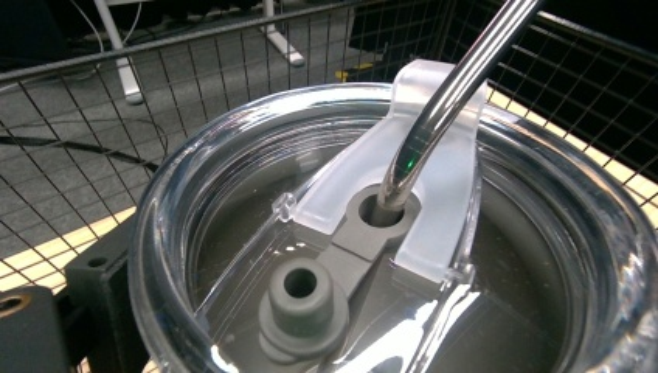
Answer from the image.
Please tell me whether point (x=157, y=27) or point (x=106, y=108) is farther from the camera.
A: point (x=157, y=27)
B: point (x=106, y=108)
A
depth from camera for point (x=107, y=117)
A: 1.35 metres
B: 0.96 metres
A
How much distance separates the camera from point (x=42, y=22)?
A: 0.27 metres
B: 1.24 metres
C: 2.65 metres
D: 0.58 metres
B
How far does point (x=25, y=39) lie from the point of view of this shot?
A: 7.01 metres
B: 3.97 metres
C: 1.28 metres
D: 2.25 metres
C
